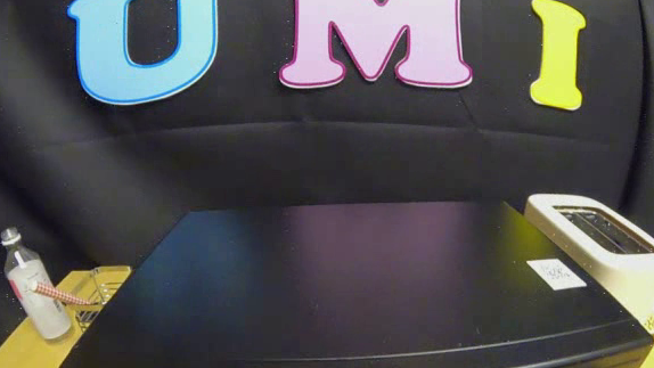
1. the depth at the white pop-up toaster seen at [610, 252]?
Approx. 27.4 cm
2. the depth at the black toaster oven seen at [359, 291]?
Approx. 18.5 cm
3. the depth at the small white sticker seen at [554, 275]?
Approx. 18.7 cm
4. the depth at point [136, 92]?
Approx. 58.6 cm
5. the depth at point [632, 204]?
Approx. 78.2 cm
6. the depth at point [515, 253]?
Approx. 21.6 cm
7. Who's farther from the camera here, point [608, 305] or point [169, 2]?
Point [169, 2]
